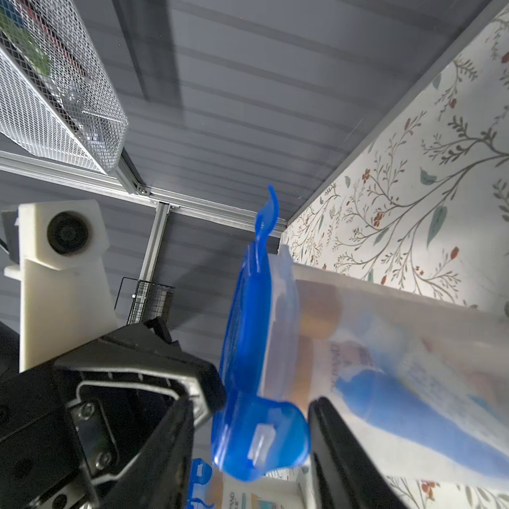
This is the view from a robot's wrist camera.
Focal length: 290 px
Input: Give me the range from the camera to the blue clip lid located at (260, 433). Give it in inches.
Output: 3.6 inches.
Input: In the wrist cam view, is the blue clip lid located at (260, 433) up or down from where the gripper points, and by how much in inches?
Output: Down 0.1 inches.
